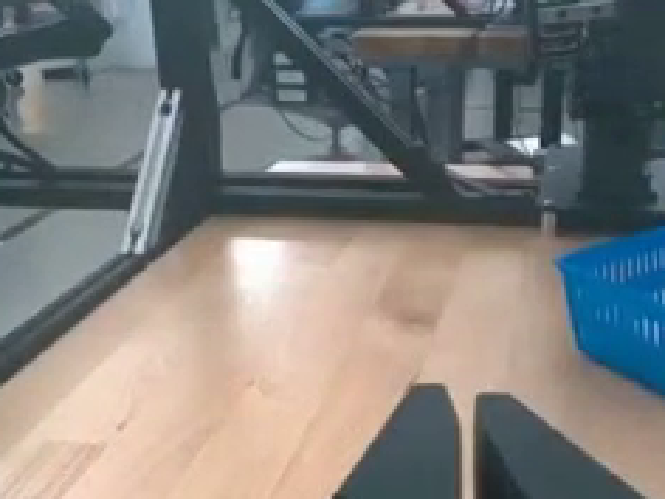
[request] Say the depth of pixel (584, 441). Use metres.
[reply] 0.434 metres.
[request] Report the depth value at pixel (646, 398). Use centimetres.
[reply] 46.9 centimetres.
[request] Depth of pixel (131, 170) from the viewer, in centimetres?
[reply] 88.0 centimetres.
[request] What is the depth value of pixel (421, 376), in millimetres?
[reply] 508 millimetres.
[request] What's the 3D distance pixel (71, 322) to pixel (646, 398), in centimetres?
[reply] 36.3 centimetres.
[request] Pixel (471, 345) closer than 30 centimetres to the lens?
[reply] No.
